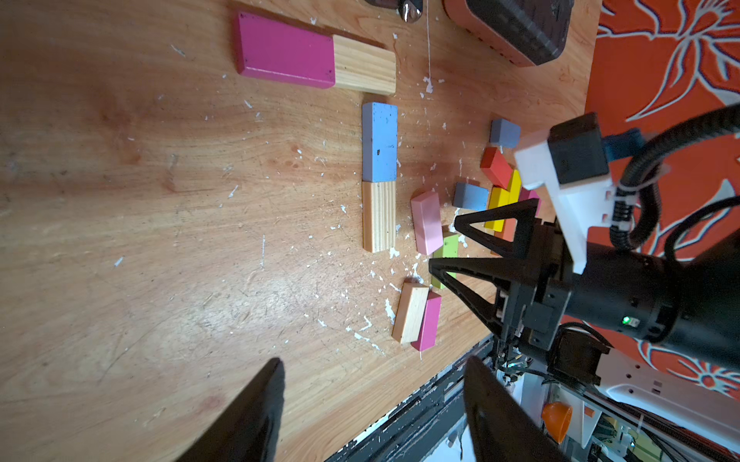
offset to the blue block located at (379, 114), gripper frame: Right: 0.4 centimetres, up: 6.7 centimetres and forward: 16.4 centimetres
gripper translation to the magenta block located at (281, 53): Left: 5.6 centimetres, up: 10.3 centimetres and forward: 12.2 centimetres
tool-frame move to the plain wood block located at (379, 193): Right: 0.5 centimetres, up: 0.8 centimetres and forward: 15.0 centimetres
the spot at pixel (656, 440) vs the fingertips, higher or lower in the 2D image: Lower
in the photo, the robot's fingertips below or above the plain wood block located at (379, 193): Below
